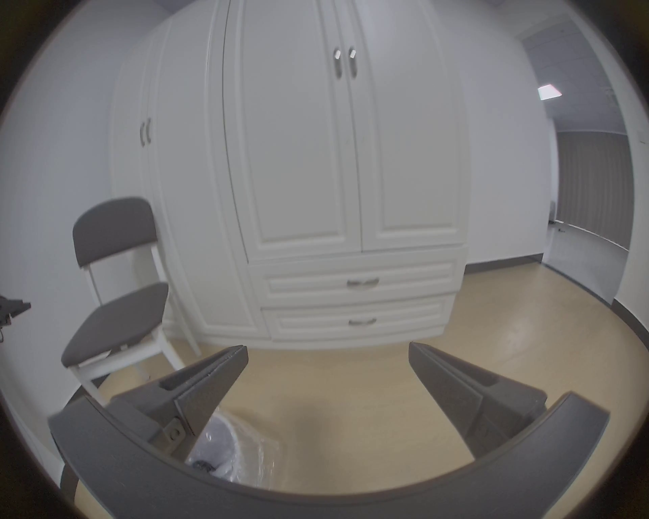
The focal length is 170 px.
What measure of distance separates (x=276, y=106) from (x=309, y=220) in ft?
1.23

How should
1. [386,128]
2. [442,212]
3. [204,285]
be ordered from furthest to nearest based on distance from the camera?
[204,285] → [442,212] → [386,128]

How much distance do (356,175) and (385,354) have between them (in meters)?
0.70

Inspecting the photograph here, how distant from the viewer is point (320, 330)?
692 millimetres

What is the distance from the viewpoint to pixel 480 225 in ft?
3.32

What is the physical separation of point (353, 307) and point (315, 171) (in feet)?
1.58

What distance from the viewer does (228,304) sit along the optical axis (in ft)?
2.22

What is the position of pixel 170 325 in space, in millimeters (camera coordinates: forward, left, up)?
(772, 896, -382)

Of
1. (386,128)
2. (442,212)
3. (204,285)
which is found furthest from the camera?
(204,285)

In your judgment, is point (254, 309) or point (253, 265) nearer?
point (253, 265)

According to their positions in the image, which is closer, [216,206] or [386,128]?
[386,128]

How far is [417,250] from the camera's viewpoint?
1.792ft

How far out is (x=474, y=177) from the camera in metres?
0.90

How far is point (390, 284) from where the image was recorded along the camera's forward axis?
0.58 meters

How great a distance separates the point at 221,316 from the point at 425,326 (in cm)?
90.8

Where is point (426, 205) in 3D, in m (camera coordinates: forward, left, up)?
(0.500, -0.326, 0.175)

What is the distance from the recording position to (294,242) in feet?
1.85

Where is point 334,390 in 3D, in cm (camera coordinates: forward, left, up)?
(55.0, -3.8, -47.7)

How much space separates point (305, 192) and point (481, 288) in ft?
4.29

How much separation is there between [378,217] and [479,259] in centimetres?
120.3

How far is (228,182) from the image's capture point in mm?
498

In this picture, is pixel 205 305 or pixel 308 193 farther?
pixel 205 305

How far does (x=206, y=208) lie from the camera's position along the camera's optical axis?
1.743ft
